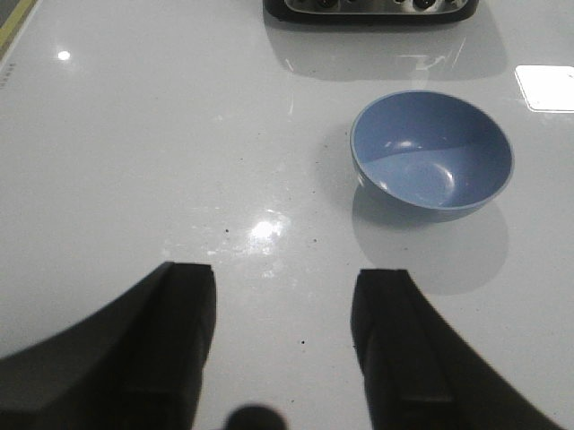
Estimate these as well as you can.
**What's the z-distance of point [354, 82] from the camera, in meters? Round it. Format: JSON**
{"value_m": 0.50}

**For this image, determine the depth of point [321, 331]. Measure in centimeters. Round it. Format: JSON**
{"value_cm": 34}

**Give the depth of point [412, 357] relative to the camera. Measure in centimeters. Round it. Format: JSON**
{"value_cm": 8}

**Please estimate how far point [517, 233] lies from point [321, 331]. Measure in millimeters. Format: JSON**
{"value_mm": 196}

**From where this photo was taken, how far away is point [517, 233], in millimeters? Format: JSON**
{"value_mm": 390}

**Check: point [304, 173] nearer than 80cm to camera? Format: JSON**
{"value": true}

